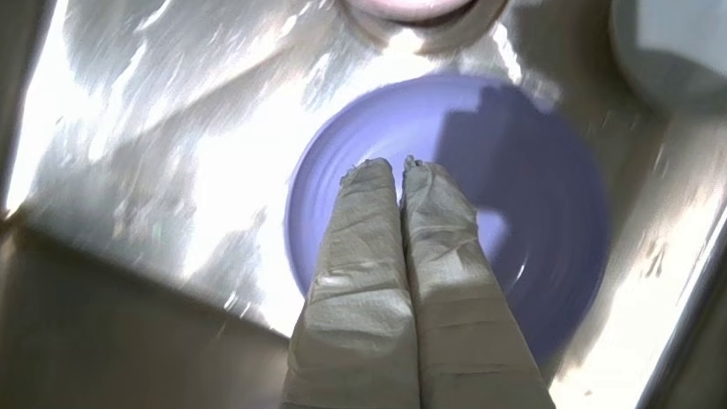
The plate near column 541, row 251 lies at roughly 36.2 centimeters from the camera.
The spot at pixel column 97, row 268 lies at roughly 40.5 centimeters from the camera.
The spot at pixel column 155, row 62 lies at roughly 39.9 centimeters from the camera.
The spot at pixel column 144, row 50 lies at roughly 39.9 centimeters from the camera.
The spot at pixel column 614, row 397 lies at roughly 37.3 centimeters from the camera.
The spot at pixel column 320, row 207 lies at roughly 37.0 centimeters from the camera.
